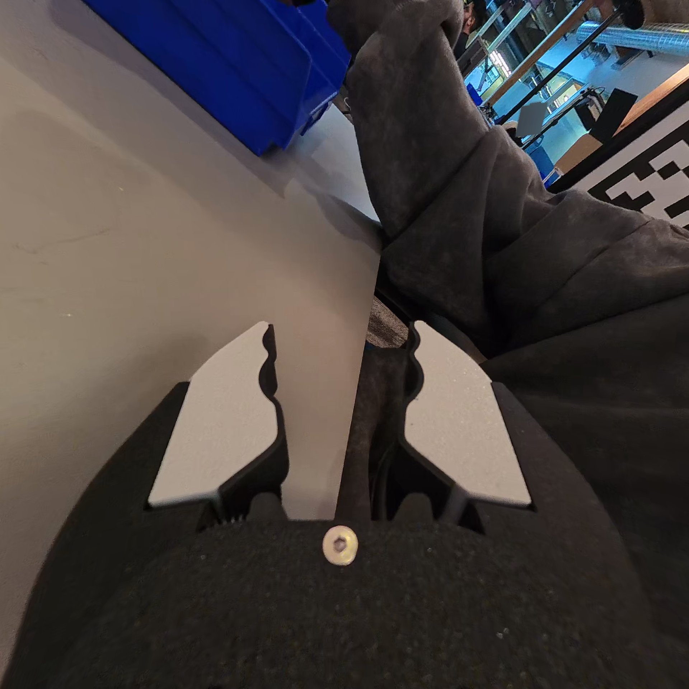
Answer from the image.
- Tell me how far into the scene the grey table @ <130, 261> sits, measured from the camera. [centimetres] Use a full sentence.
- Looking through the camera, the grey table @ <130, 261> is about 17.3 cm away.
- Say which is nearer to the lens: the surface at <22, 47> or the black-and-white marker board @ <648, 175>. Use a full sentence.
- Comparing the surface at <22, 47> and the black-and-white marker board @ <648, 175>, the smaller distance from the camera belongs to the surface at <22, 47>.
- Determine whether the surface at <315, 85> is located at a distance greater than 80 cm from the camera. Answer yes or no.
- No.
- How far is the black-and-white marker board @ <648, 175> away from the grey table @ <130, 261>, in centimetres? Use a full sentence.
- The distance separating the black-and-white marker board @ <648, 175> and the grey table @ <130, 261> is roughly 69.8 cm.
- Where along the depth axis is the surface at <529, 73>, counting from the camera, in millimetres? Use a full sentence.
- Looking through the camera, the surface at <529, 73> is about 4563 mm away.
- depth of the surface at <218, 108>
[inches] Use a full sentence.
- Measured from the camera, the surface at <218, 108> is 10.9 in away.
